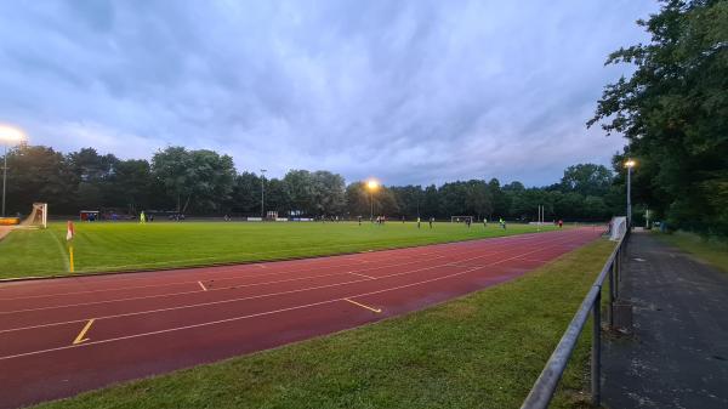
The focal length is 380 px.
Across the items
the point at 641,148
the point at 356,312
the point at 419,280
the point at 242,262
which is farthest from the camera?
the point at 641,148

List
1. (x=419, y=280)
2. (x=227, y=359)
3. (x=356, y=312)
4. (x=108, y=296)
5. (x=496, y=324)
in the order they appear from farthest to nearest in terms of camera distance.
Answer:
1. (x=419, y=280)
2. (x=108, y=296)
3. (x=356, y=312)
4. (x=496, y=324)
5. (x=227, y=359)

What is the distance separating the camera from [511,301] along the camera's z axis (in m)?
8.70

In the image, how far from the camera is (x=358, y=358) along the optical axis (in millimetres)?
5297

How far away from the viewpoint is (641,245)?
28656mm

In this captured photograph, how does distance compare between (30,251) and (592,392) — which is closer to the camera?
(592,392)

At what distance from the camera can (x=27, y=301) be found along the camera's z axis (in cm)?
961

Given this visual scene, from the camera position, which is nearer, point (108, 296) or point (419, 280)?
point (108, 296)

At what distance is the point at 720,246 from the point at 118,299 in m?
33.7

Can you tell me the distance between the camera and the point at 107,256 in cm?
1792

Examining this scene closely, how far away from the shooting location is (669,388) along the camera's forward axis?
4492 mm

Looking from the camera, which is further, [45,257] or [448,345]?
[45,257]

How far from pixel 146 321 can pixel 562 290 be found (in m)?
9.97

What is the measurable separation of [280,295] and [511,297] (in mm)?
5847

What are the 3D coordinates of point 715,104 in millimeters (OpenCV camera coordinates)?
(11199, -3172, 12258)

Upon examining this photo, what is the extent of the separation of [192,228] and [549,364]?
47242 mm

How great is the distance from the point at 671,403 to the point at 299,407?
13.1ft

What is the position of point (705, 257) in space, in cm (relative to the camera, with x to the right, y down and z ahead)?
(1737, 271, 1955)

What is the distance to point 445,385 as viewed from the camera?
4.47 metres

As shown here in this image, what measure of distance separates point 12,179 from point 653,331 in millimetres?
105288

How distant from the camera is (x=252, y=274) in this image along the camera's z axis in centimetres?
1359

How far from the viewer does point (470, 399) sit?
410 centimetres

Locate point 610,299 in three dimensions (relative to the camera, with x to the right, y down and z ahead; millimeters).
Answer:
(4177, 1601, 6504)
